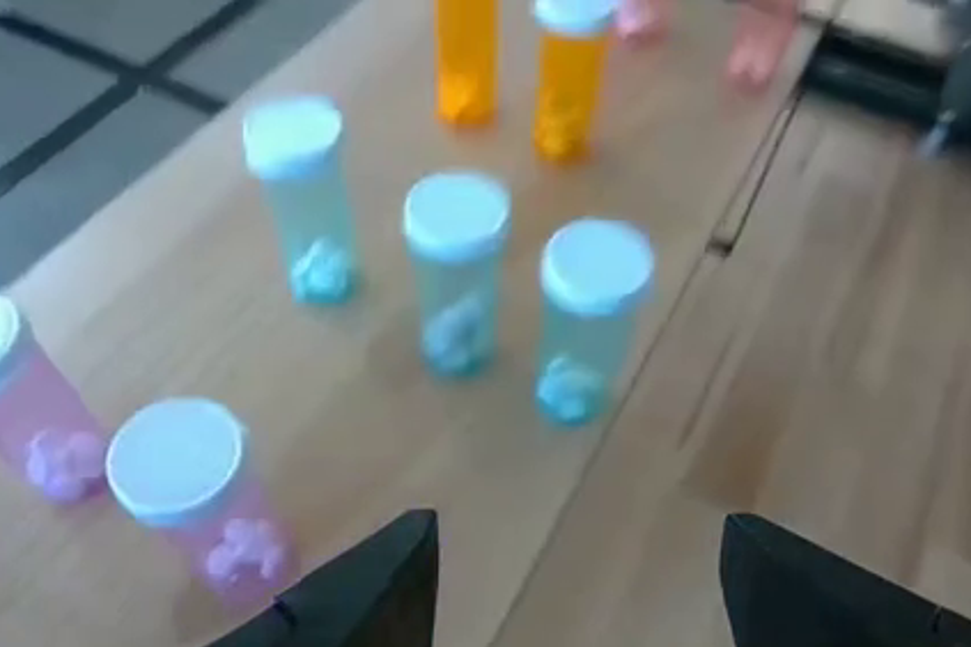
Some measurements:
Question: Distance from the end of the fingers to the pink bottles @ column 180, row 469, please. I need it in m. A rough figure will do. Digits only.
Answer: 0.09

